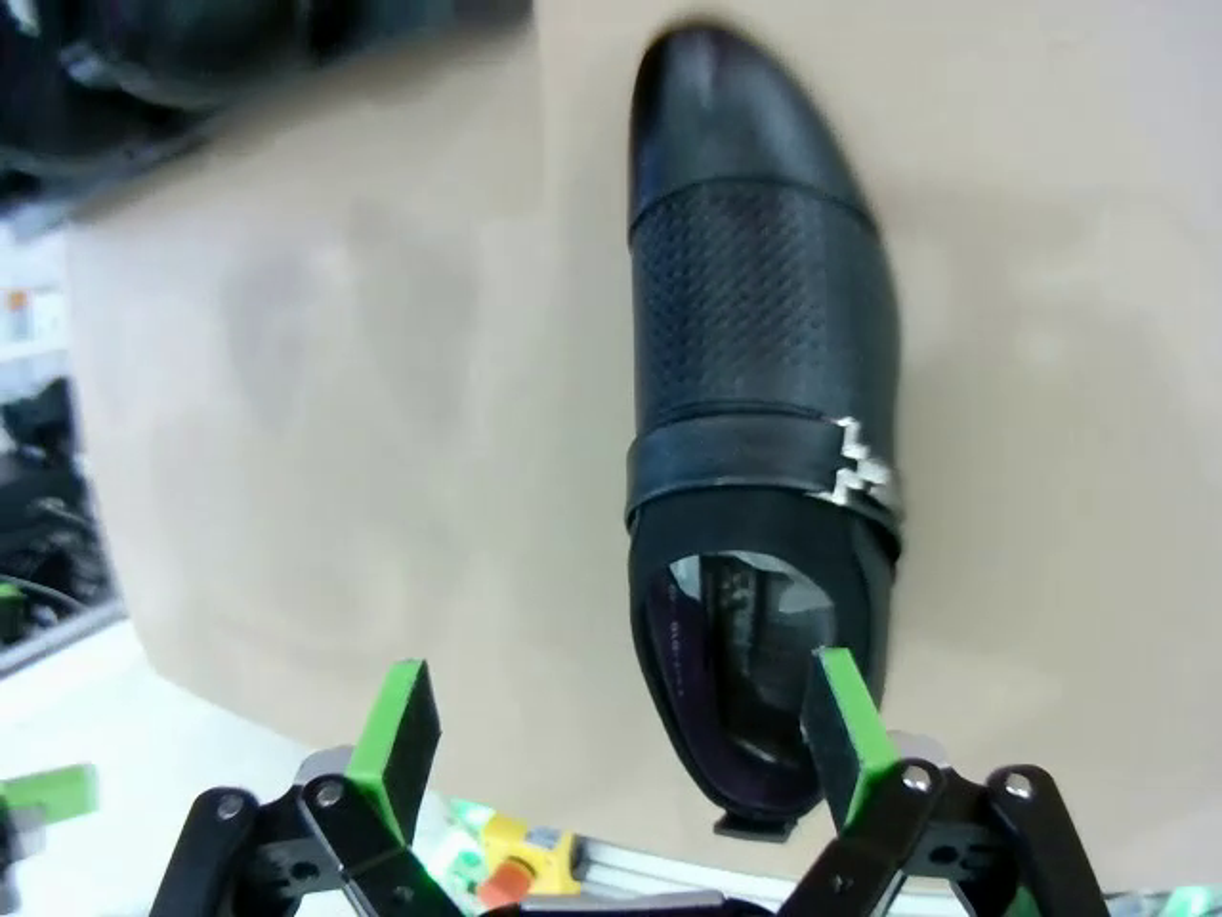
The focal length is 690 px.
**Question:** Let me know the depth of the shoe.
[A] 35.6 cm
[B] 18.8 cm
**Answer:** [B] 18.8 cm

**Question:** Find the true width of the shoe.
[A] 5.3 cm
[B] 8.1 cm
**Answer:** [B] 8.1 cm

